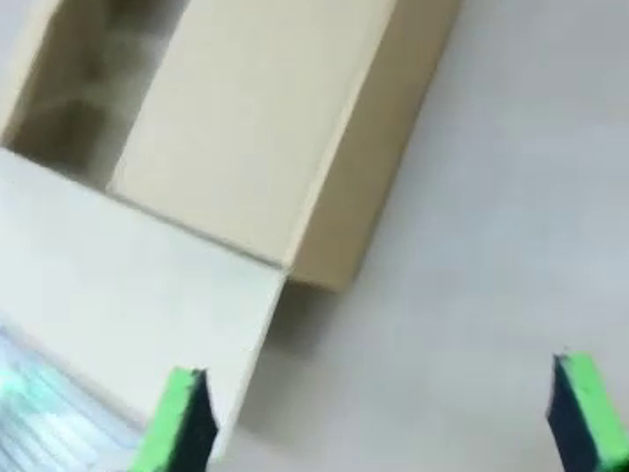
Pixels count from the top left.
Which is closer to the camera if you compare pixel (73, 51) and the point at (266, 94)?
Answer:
the point at (266, 94)
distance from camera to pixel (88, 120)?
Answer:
597 mm
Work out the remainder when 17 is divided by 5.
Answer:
2
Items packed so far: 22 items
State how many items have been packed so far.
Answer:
So far, 22 items have been packed.
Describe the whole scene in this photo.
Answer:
An open cardboard box with a pale flap sits in the upper left on a plain, light grey surface. Something clear and shiny lies in the lower left corner, and two green-and-black gripper fingertips show at the bottom edge. The picture is rather blurry.
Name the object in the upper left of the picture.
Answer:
An open cardboard box
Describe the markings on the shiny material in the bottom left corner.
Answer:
It has pale, streaky lines running across it, with a hint of green.
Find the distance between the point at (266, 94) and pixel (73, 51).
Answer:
311 mm
